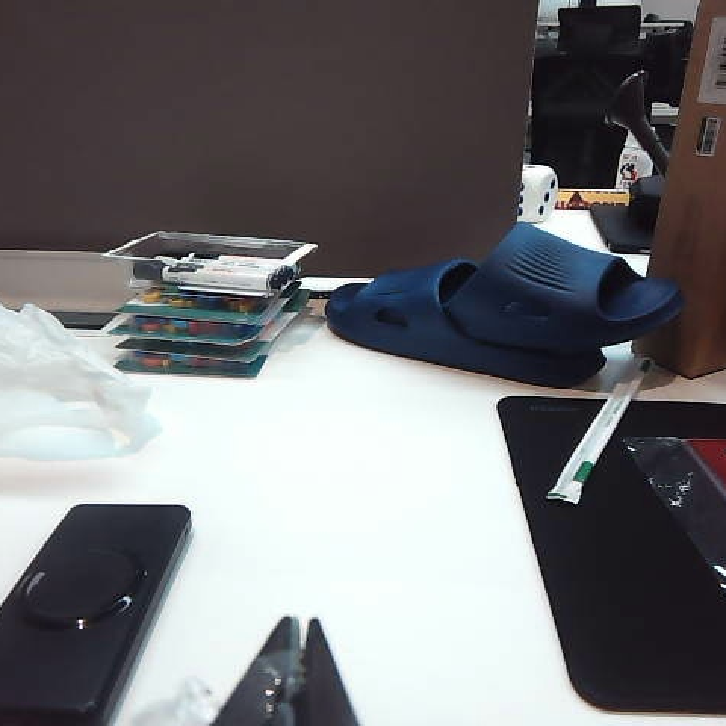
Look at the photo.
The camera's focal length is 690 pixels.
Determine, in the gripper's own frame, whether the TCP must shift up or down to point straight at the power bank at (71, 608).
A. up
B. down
B
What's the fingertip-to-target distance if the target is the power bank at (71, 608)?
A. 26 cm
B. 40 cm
A
